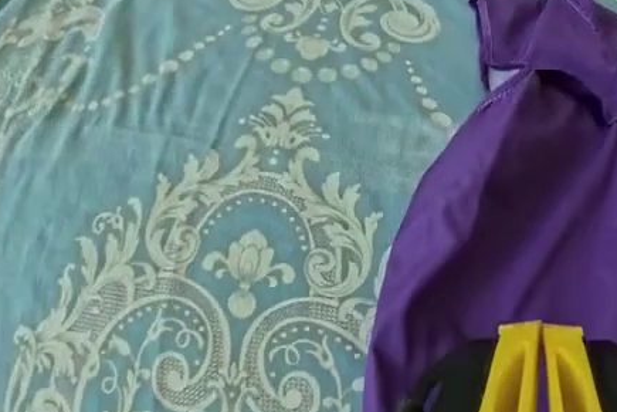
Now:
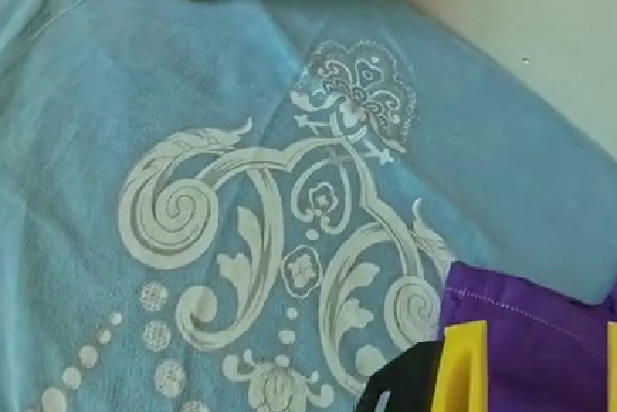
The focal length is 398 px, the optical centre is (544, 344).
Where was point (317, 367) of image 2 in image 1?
[340, 39]
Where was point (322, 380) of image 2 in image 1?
[343, 43]
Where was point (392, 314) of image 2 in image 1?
[388, 23]
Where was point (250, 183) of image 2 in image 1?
out of view
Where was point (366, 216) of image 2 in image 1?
out of view
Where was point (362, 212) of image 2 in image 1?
out of view
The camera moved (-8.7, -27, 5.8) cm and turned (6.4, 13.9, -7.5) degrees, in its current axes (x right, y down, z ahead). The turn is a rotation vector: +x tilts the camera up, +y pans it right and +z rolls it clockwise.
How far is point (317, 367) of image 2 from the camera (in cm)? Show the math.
In image 1: (340, 39)
Lens distortion: too large to triangulate
Depth by eye ≈ 18.2 cm
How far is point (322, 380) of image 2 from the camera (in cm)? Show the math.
In image 1: (343, 43)
Lens distortion: too large to triangulate
Depth by eye ≈ 18.2 cm
